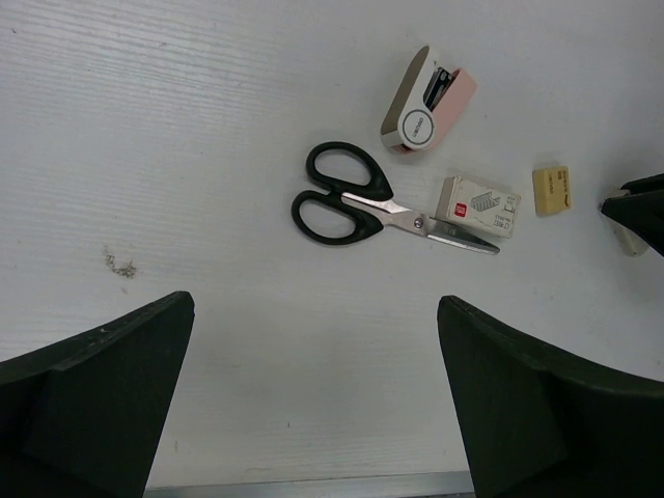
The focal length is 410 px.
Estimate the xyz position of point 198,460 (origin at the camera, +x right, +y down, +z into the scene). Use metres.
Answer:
(-0.083, 0.132, 0.259)

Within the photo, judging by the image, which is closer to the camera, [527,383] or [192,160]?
[527,383]

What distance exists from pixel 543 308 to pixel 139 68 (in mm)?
324

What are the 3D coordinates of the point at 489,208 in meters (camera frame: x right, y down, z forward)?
(0.110, -0.032, 0.275)

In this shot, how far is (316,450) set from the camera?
0.280m

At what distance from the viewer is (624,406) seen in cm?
5.6

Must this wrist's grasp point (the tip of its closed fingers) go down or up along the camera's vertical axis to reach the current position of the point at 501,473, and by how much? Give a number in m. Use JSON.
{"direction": "down", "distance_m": 0.035}

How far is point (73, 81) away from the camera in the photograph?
216 mm

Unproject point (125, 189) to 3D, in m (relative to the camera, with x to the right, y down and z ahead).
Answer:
(-0.115, -0.037, 0.229)

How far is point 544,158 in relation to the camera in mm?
300

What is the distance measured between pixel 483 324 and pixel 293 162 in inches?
6.79

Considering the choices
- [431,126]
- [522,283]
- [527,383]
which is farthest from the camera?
[522,283]

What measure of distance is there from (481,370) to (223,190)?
184mm

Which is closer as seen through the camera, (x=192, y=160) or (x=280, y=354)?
(x=192, y=160)

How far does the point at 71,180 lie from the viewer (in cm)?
22.1

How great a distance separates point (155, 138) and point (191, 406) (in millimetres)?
164

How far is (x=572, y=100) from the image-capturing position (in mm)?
300

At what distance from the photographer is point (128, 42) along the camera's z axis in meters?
0.220

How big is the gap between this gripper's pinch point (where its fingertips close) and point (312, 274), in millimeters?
114

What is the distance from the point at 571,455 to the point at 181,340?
0.117 m

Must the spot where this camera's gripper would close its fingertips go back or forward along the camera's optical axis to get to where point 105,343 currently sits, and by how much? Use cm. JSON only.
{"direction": "back", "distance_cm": 5.5}

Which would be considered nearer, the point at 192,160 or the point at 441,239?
the point at 192,160

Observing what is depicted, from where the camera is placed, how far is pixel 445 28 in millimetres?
267

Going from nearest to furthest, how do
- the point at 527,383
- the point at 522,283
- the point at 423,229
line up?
1. the point at 527,383
2. the point at 423,229
3. the point at 522,283

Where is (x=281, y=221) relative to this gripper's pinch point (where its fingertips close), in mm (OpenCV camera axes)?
(-23, -38, 105)

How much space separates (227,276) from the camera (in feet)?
0.819

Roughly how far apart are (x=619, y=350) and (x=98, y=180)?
41.6 centimetres
